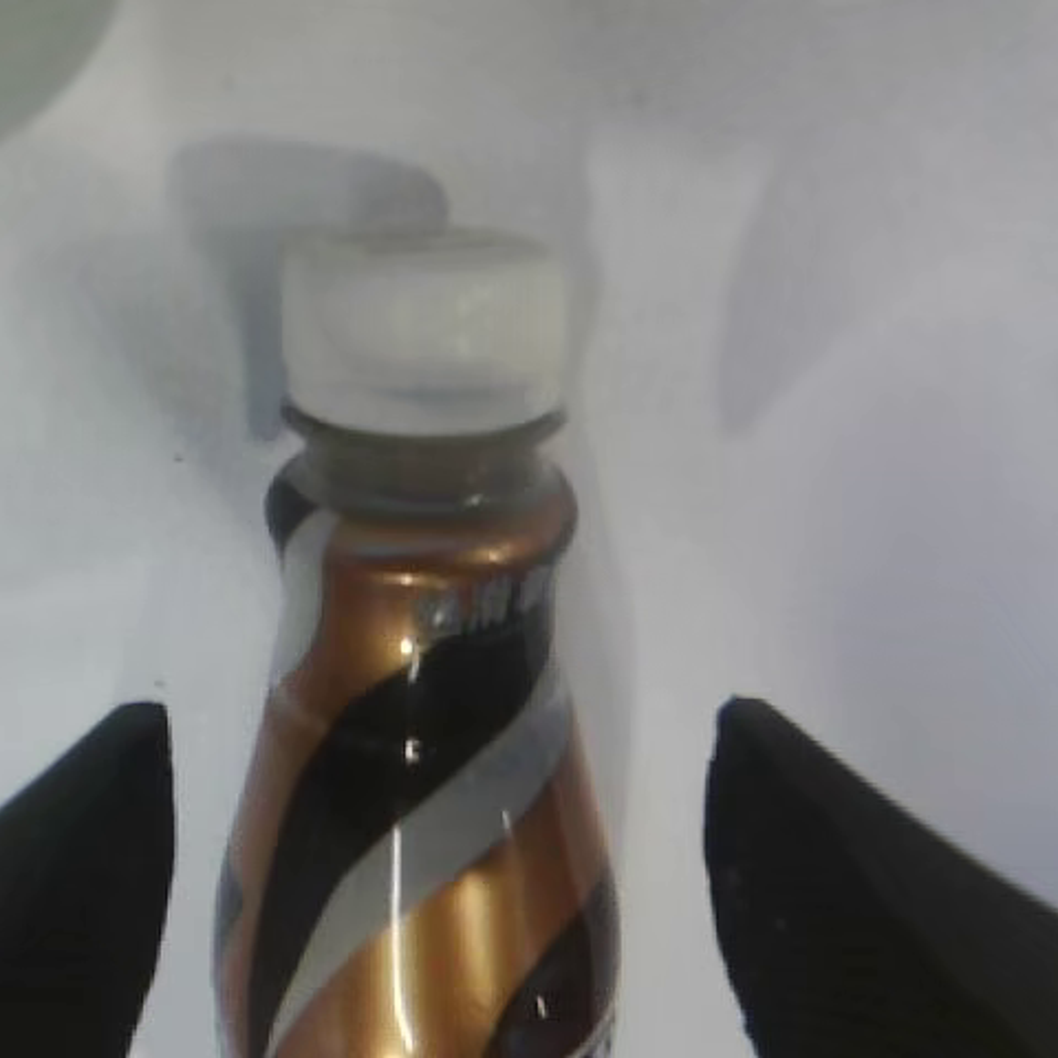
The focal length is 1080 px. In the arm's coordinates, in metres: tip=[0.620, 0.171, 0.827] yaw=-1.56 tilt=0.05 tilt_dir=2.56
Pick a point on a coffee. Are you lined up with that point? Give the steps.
Coffee: pixel (419, 836)
Going straight down, the gripper lands at: (440, 779)
Gap right in the picture ~ -0.002 m
Gap up in the picture ~ -0.005 m
Picture right, in the arm's axes = (cos(yaw), sin(yaw)) = (cos(-1.56), sin(-1.56)) = (0.011, -1.000)
Picture up, in the arm's axes = (-sin(yaw), cos(yaw)) = (1.000, 0.011)
Move = gap right * picture right + gap up * picture up = -0.002 * (0.011, -1.000) + (-0.005) * (1.000, 0.011) = (-0.005, 0.002) m
New position = tip + move = (0.620, 0.171) + (-0.005, 0.002) = (0.615, 0.173) m
Distance to move = sqrt((-0.005)**2 + 0.002**2) = 0.005 m
Lined up (within 0.02 m)? 0.005 < 0.02, so yes
